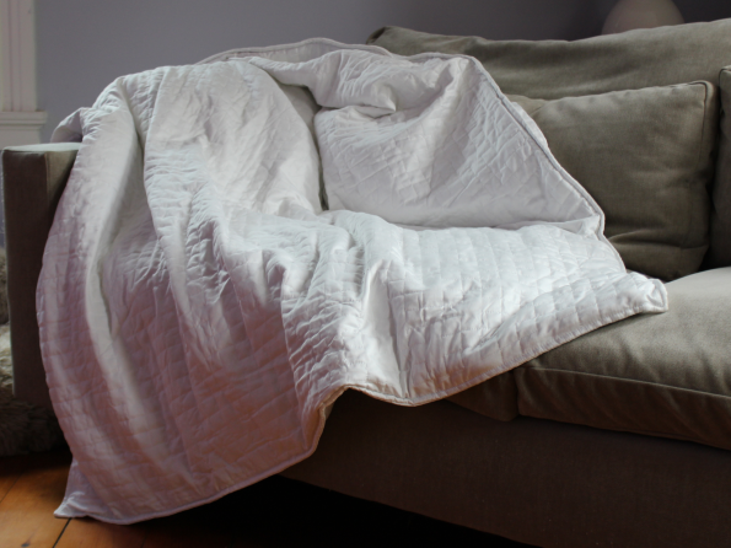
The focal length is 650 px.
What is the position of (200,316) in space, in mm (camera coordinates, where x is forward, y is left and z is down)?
(854, 217, 56)

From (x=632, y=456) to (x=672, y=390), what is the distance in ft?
0.31

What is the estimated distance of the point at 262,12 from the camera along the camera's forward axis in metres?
1.85

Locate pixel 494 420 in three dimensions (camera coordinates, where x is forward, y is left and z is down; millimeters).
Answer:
(792, -154, 176)

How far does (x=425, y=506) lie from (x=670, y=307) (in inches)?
15.2

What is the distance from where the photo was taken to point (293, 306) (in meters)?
0.79

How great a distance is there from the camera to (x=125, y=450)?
2.99ft

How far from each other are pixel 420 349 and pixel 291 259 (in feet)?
0.71

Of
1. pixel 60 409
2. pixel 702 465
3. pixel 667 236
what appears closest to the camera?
pixel 702 465

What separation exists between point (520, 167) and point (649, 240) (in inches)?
10.3

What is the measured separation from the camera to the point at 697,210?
1.17 metres

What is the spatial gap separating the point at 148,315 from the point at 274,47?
736 millimetres

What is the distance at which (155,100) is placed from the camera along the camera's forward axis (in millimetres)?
1161

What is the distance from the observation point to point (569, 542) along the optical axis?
2.50 ft

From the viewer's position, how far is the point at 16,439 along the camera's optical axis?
1149mm

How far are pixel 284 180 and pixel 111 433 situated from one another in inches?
20.0

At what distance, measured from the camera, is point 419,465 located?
0.82 metres

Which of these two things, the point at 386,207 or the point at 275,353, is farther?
the point at 386,207

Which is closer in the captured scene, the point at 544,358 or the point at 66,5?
the point at 544,358

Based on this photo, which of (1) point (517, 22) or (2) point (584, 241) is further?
(1) point (517, 22)

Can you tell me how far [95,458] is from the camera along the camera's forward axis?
918mm

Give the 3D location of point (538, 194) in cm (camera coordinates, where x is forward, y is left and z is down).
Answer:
(113, -30, -14)

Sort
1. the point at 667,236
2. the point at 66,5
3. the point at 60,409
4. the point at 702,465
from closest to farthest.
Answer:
the point at 702,465 → the point at 60,409 → the point at 667,236 → the point at 66,5
